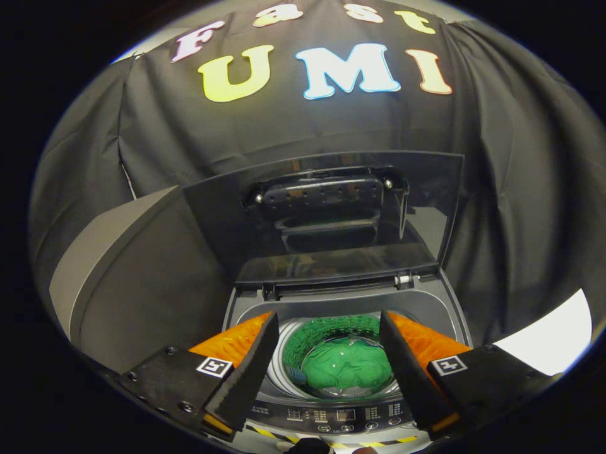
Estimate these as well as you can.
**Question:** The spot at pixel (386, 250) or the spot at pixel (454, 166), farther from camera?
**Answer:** It's the spot at pixel (386, 250).

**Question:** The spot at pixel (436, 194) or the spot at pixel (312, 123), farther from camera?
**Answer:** It's the spot at pixel (312, 123).

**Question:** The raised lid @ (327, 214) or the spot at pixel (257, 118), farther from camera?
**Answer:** It's the spot at pixel (257, 118).

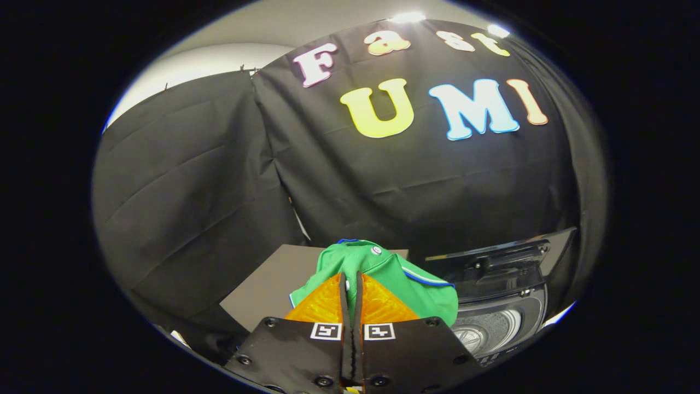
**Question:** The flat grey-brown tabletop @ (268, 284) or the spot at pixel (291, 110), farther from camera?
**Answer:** It's the spot at pixel (291, 110).

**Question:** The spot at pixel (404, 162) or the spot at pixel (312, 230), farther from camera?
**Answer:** It's the spot at pixel (312, 230).

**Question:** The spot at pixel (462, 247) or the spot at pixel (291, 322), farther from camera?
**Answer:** It's the spot at pixel (462, 247).

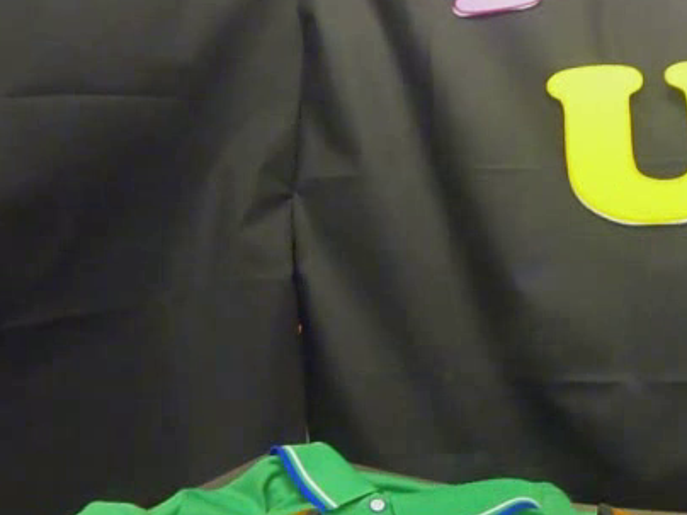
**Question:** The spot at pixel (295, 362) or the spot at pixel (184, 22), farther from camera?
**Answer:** It's the spot at pixel (295, 362).

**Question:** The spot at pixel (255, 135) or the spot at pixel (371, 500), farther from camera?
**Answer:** It's the spot at pixel (255, 135).

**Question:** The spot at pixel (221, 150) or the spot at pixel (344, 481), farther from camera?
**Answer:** It's the spot at pixel (221, 150).

